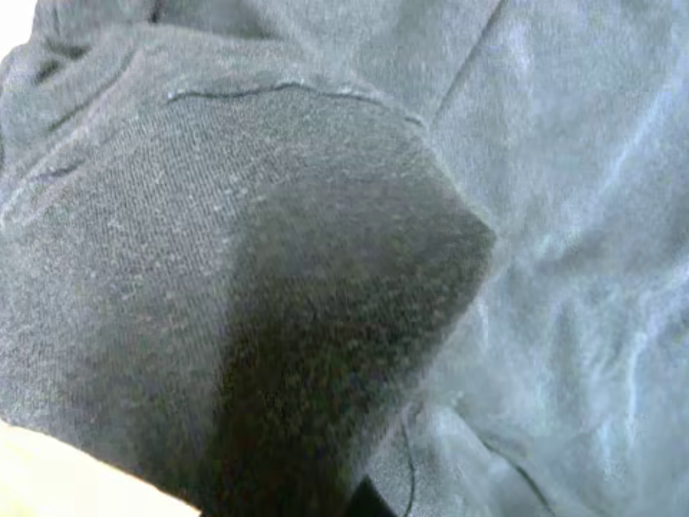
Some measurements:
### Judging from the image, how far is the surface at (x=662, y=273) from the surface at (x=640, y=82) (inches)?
4.0

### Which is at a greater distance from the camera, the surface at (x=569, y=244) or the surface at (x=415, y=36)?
surface at (x=569, y=244)

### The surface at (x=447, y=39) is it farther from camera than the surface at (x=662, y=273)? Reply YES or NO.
NO

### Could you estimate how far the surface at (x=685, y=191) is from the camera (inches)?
10.2

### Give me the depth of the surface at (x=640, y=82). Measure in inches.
9.2

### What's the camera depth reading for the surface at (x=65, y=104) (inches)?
5.9

